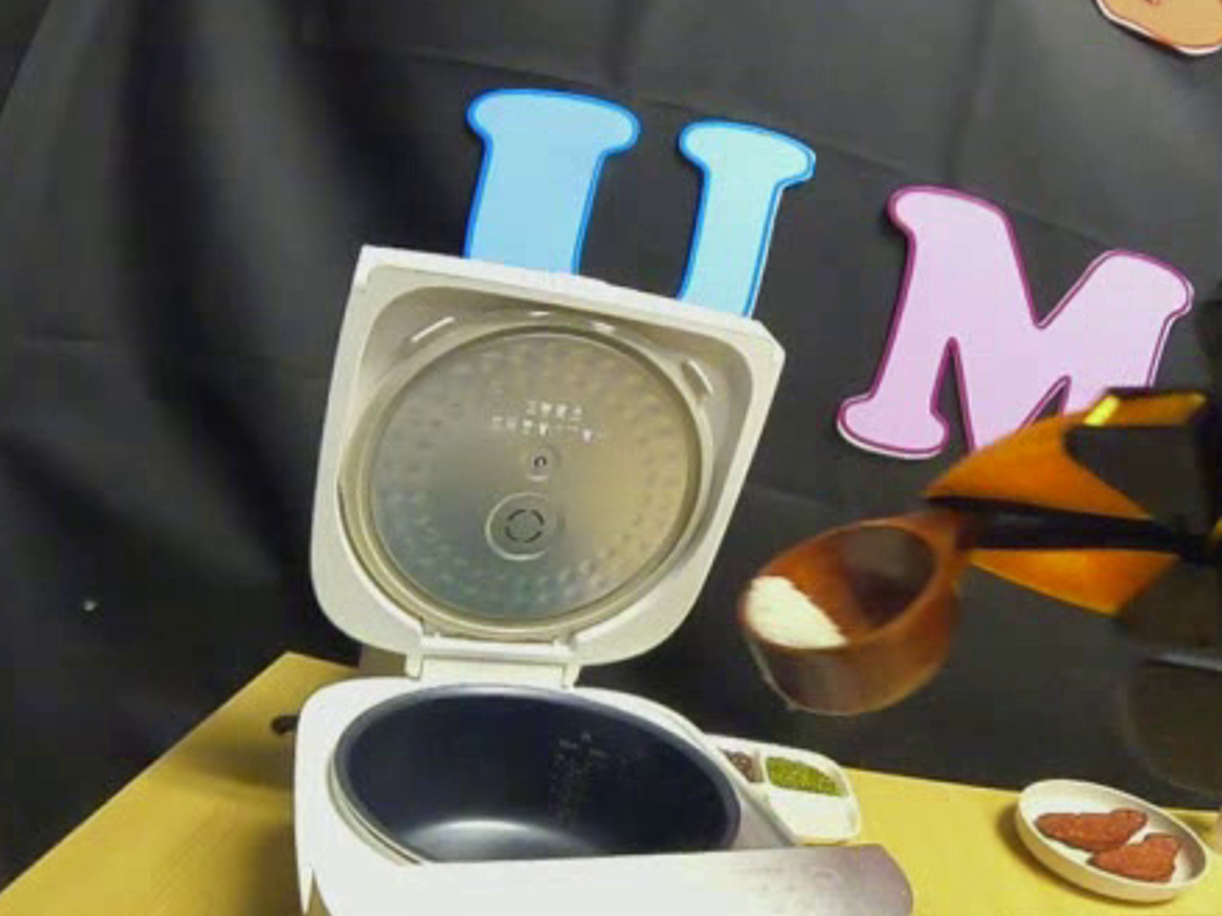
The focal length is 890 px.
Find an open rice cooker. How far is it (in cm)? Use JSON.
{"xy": [572, 892], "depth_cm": 28.6}
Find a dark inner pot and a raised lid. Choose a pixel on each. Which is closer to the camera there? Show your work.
Dark inner pot: at (516, 780), depth ≈ 53.4 cm
Raised lid: at (538, 460), depth ≈ 46.8 cm
Compare the depths: 46.8 < 53.4
Closer to the camera: raised lid
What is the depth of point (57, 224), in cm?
73.8
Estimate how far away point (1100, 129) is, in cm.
71.7
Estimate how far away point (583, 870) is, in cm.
30.0
